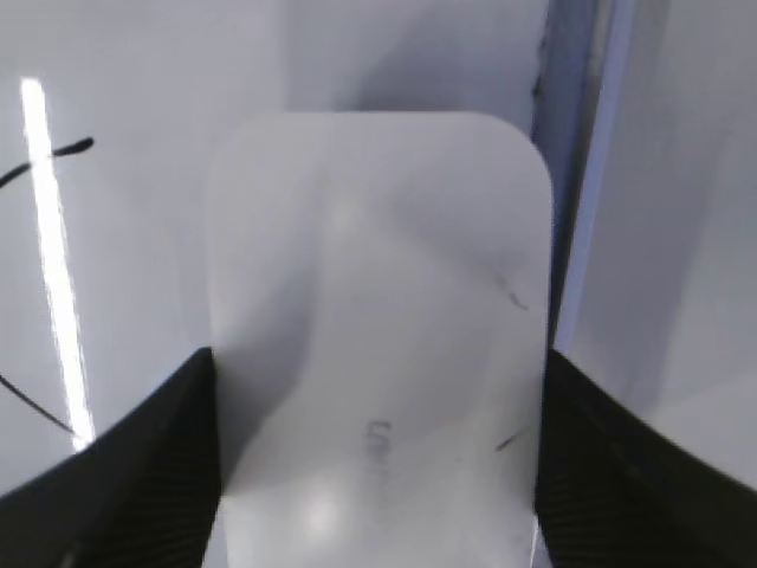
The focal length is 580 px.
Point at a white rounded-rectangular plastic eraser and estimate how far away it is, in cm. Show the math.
Position in the image: (380, 354)
Edge pixels: (212, 340), (545, 340)
Apparent size = 545 - 212 = 333 px
Physical size ≈ 5.9 cm
Distance = focal length · physical size / apparent size = 580 · 5.9 / 333 = 10.3 cm
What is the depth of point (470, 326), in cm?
10.1
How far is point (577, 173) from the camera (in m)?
0.142
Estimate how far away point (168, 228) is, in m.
0.151
